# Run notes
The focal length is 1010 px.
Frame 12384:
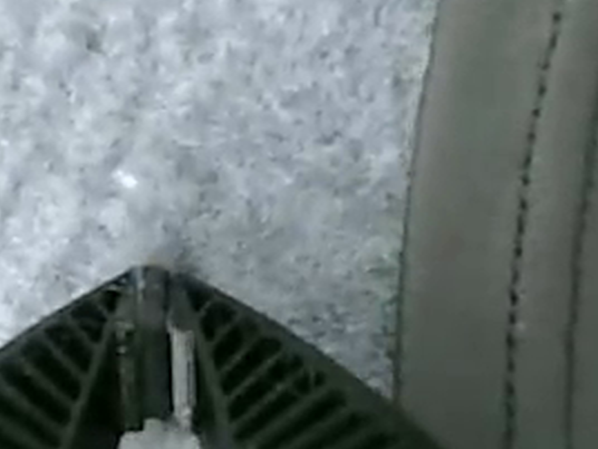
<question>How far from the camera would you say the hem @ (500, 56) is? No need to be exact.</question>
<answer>approx. 11 centimetres</answer>
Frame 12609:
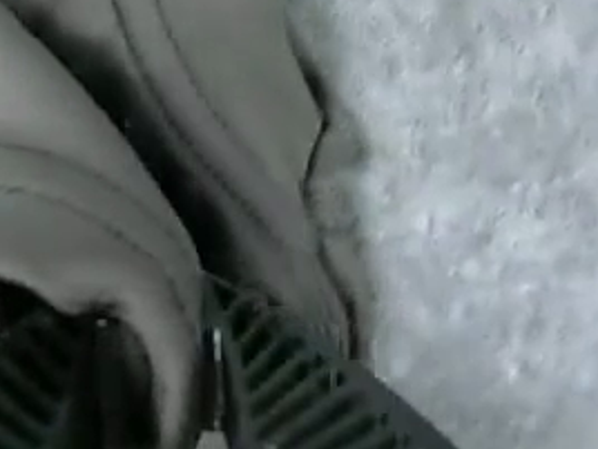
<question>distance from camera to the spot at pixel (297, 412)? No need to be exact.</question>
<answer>approx. 10 centimetres</answer>
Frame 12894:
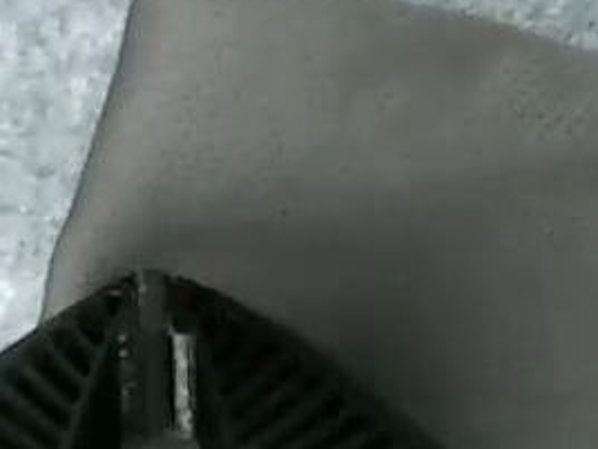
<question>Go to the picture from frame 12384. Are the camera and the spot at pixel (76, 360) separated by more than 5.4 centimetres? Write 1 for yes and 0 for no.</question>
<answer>1</answer>
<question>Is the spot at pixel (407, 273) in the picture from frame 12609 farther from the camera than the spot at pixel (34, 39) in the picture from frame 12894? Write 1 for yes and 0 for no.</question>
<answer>1</answer>
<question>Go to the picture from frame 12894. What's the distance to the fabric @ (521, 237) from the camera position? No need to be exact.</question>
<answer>approx. 12 centimetres</answer>
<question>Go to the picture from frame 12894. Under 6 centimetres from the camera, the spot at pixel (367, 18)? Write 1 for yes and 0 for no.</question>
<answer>0</answer>
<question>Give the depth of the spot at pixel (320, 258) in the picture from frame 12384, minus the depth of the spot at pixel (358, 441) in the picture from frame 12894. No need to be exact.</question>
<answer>2 centimetres</answer>
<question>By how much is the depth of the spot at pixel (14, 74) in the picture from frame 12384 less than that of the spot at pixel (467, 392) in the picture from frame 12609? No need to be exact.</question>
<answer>10 centimetres</answer>
